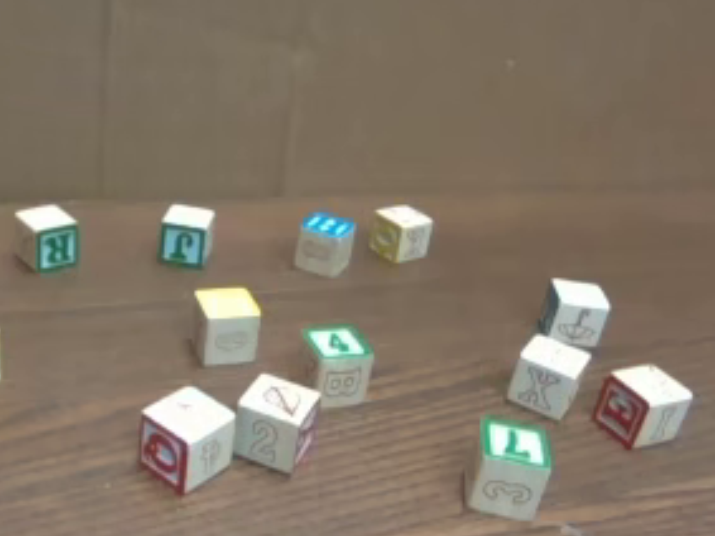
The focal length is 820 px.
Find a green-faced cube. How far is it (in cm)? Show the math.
Position in the image: (509, 471)
Opposite edges: (498, 513), (521, 425)
Size in the image = sqrt((521 - 498)^2 + (513 - 425)^2) = 91 px
Physical size ≈ 4.1 cm
Depth = focal length * physical size / size in the image = 820 * 4.1 / 91 = 36.9 cm
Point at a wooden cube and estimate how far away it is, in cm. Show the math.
Position in the image: (190, 426)
Opposite edges: (146, 408), (225, 467)
Size in the image = sqrt((225 - 146)^2 + (467 - 408)^2) = 99 px
Physical size ≈ 4.4 cm
Depth = focal length * physical size / size in the image = 820 * 4.4 / 99 = 36.4 cm
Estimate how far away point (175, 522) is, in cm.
34.2
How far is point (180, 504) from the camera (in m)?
0.351
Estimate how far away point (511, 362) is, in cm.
48.2
